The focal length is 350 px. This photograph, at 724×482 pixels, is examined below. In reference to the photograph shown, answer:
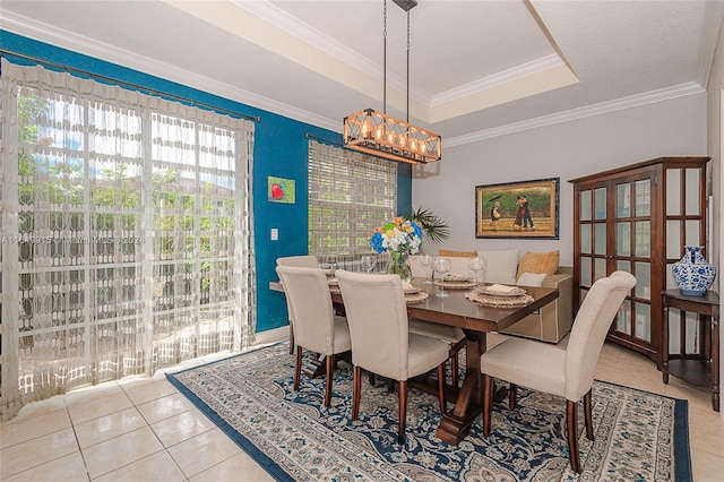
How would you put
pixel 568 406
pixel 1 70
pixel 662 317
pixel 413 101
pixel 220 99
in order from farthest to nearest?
pixel 413 101 → pixel 220 99 → pixel 662 317 → pixel 1 70 → pixel 568 406

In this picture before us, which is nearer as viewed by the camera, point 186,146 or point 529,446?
point 529,446

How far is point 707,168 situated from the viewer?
299cm

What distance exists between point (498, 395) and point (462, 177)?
3491mm

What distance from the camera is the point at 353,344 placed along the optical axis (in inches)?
85.7

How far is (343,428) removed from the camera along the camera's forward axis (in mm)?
2100

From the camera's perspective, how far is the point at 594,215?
12.1 feet

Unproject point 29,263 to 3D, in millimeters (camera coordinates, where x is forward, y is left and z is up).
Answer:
(2373, 2268, -151)

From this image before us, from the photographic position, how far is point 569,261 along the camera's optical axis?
426 centimetres

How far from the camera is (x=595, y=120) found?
3.99 meters

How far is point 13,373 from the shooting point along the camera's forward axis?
2.30m

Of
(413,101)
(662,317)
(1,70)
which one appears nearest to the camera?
(1,70)

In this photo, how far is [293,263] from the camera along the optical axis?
10.9 feet

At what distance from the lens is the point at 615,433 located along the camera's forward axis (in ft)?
6.61

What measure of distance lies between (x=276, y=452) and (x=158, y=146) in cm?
258

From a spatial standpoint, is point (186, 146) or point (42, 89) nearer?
point (42, 89)

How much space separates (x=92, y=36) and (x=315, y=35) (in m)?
1.70

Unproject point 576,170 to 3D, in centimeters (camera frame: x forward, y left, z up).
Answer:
(415, -256, 84)

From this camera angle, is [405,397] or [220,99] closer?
[405,397]

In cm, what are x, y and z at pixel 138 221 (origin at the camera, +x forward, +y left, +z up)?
(286, 184, 16)

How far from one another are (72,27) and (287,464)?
3.24 m

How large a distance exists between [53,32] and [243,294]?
251 cm

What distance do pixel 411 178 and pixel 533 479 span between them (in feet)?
15.4
